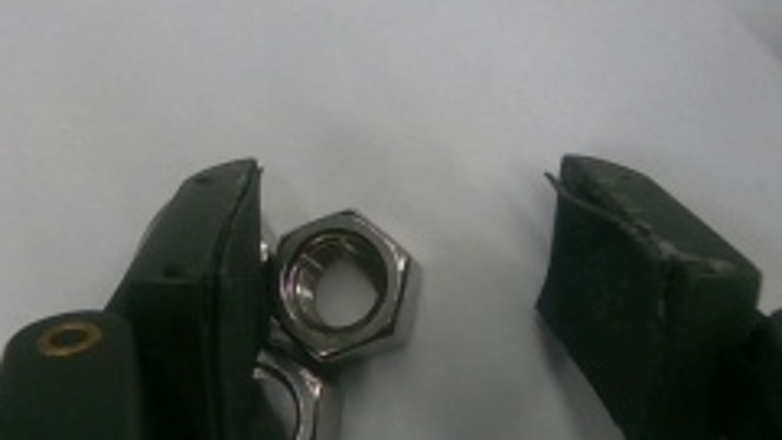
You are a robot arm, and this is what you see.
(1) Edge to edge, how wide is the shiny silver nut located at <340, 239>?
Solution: Something like 2.1 cm.
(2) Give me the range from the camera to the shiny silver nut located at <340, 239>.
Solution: 10.5 cm from the camera.
